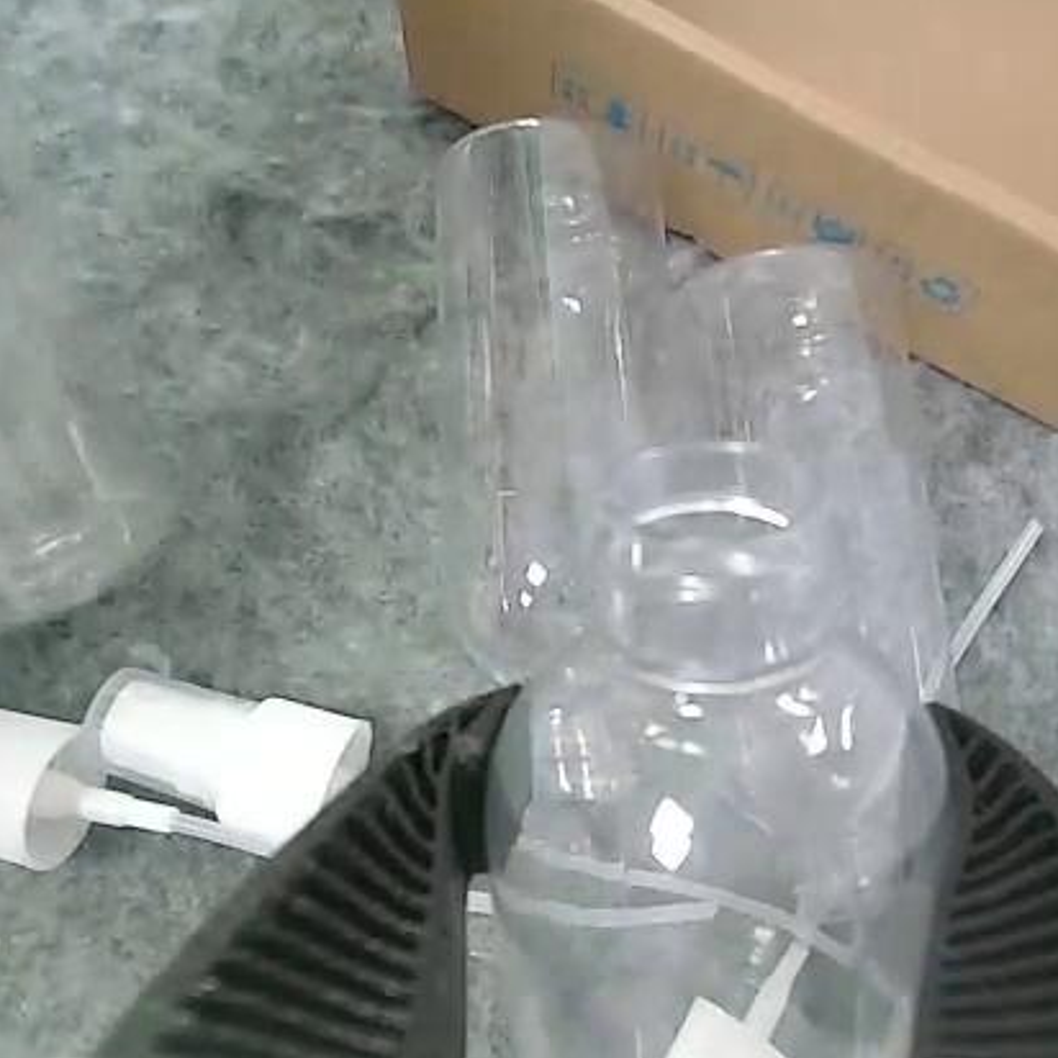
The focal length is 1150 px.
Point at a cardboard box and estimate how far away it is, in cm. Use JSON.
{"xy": [1046, 119], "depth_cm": 26.3}
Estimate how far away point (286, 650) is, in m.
0.209
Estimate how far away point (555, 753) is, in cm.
12.5
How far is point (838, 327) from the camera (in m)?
0.209
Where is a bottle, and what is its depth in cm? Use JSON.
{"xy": [715, 820], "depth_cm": 12.2}
